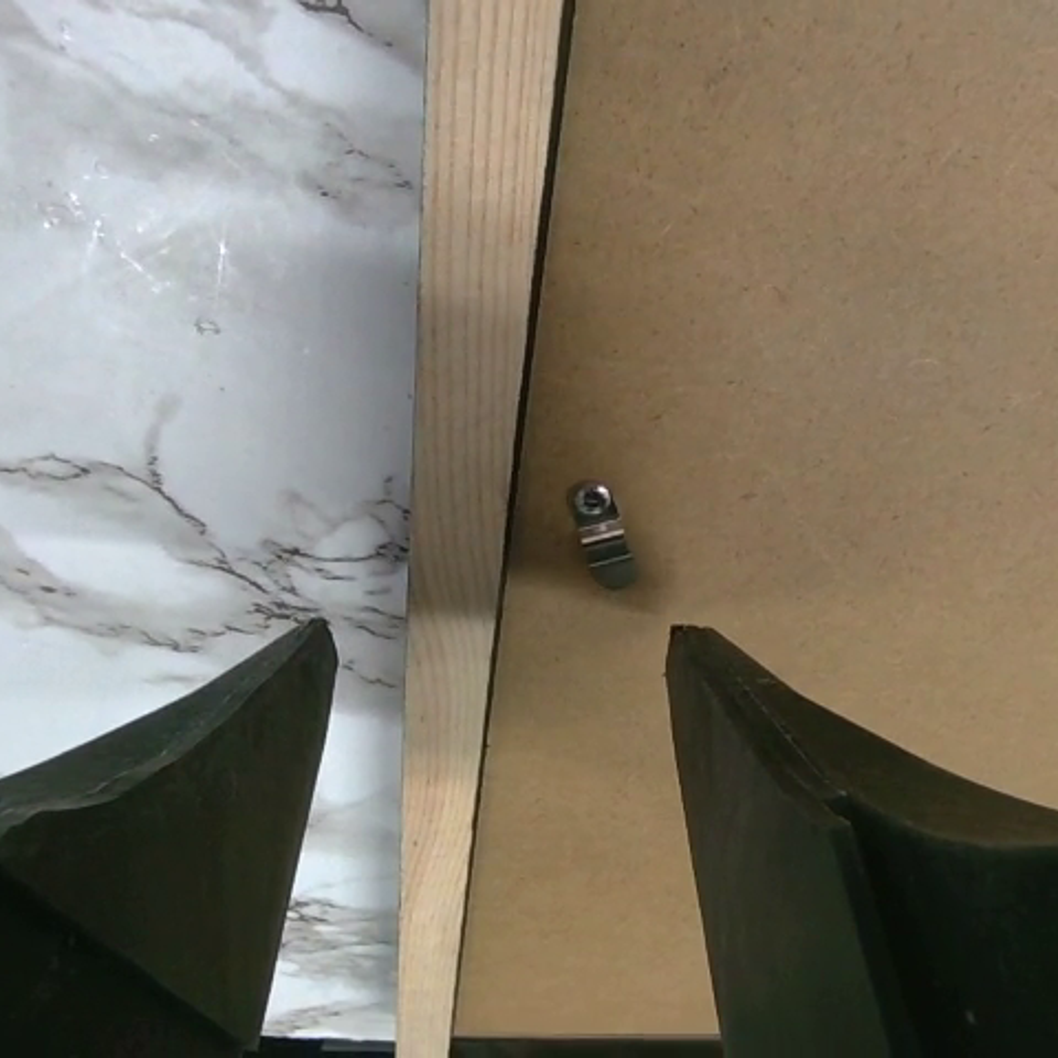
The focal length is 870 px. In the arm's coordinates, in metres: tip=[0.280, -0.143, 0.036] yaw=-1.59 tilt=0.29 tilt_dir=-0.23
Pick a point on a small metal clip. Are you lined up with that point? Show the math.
Small metal clip: pixel (594, 508)
Going straight down, the gripper lands at: (505, 615)
Gap right in the picture ≈ 0.016 m
Gap up in the picture ≈ 0.018 m
Picture right, in the arm's axes = (cos(yaw), sin(yaw)) = (cos(-1.59), sin(-1.59)) = (-0.019, -1.000)
Picture up, in the arm's axes = (-sin(yaw), cos(yaw)) = (1.000, -0.019)
Move = gap right · picture right + gap up · picture up = 0.016 · (-0.019, -1.000) + 0.018 · (1.000, -0.019) = (0.018, -0.016) m
New position = tip + move = (0.280, -0.143) + (0.018, -0.016) = (0.298, -0.159) m
Distance to move = √(0.018² + (-0.016)²) = 0.024 m
Lined up (within 0.02 m)? 0.024 ≥ 0.02, so no
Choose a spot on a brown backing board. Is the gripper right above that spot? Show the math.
Brown backing board: pixel (893, 309)
Going straight down, the gripper lands at: (505, 615)
Gap right in the picture ≈ 0.062 m
Gap up in the picture ≈ 0.054 m
Picture right, in the arm's axes = (cos(yaw), sin(yaw)) = (cos(-1.59), sin(-1.59)) = (-0.019, -1.000)
Picture up, in the arm's axes = (-sin(yaw), cos(yaw)) = (1.000, -0.019)
Move = gap right · picture right + gap up · picture up = 0.062 · (-0.019, -1.000) + 0.054 · (1.000, -0.019) = (0.053, -0.063) m
New position = tip + move = (0.280, -0.143) + (0.053, -0.063) = (0.333, -0.206) m
Distance to move = √(0.053² + (-0.063)²) = 0.082 m
Lined up (within 0.02 m)? 0.082 ≥ 0.02, so no
